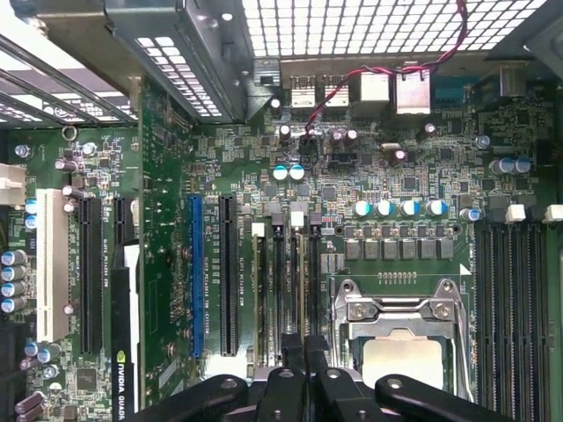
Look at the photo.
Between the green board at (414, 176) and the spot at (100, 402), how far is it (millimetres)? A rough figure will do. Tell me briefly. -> Around 227 mm.
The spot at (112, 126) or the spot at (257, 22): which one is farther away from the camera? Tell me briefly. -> It's the spot at (112, 126).
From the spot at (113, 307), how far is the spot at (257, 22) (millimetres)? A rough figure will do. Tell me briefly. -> Just about 125 mm.
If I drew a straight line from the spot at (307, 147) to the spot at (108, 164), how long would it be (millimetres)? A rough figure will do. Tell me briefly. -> About 118 mm, straight-line.
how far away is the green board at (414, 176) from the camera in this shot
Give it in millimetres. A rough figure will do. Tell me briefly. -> I'd estimate 199 mm.
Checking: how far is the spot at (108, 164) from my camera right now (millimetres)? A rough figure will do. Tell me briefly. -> Close to 207 mm.
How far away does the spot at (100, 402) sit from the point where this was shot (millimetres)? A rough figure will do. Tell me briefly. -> Estimated at 204 mm.
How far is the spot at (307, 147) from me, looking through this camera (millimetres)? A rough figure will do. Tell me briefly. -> The depth is 200 mm.
